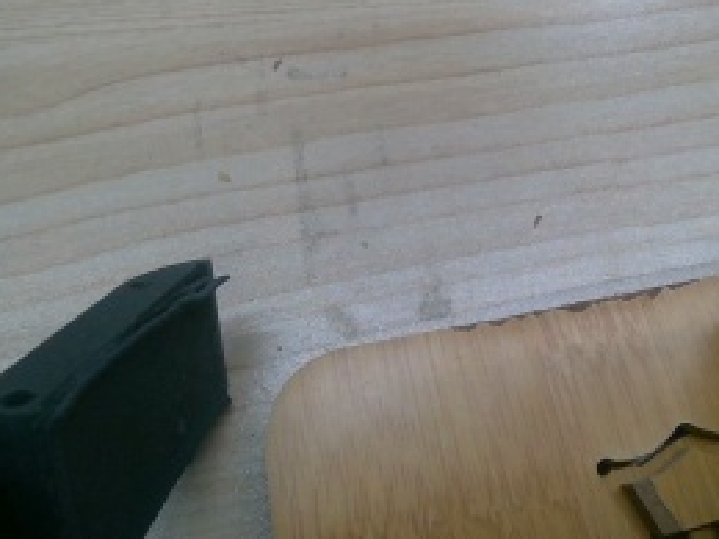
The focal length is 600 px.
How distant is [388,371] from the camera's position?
0.094m

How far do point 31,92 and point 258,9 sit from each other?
48mm

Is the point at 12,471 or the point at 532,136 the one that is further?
the point at 532,136

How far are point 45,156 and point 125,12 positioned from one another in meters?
0.037

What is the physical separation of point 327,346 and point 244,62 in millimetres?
64

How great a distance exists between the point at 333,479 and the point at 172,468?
0.022 meters

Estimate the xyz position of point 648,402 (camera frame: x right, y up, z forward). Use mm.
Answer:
(46, -21, 90)

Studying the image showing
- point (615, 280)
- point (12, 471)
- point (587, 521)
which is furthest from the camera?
point (615, 280)

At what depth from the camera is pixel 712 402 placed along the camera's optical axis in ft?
0.292

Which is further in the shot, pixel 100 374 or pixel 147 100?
pixel 147 100

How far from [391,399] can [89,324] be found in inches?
1.66

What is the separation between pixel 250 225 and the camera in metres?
0.114

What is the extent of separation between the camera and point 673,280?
0.350 feet

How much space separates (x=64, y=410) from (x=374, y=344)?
0.046m

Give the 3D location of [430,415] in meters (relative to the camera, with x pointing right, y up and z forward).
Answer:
(0.011, -0.022, 0.091)

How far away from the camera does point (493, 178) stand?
0.116m

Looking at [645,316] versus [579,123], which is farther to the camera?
[579,123]

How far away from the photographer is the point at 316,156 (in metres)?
0.120

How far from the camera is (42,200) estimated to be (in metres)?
0.118

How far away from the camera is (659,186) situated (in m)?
0.114

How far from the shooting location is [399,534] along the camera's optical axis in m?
0.085

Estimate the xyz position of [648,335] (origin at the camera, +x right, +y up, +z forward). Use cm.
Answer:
(4.8, -1.1, 9.4)

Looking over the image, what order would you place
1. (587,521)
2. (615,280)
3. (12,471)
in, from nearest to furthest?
(12,471) < (587,521) < (615,280)
